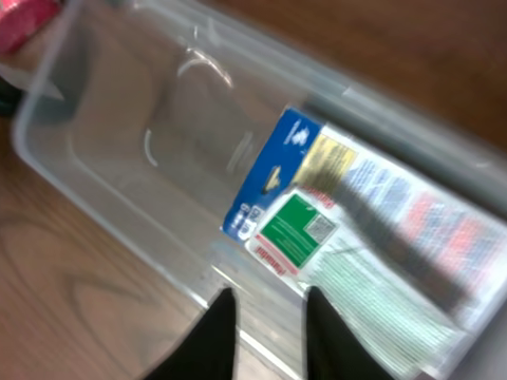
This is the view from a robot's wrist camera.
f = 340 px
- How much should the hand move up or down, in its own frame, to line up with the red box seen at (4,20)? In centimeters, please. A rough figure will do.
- You need 8 centimeters up.
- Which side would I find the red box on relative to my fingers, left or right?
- Left, I think.
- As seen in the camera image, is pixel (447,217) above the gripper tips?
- Yes.
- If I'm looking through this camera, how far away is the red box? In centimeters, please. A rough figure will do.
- Maybe 30 centimeters.
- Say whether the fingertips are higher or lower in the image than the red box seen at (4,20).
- The fingertips are lower in the image.
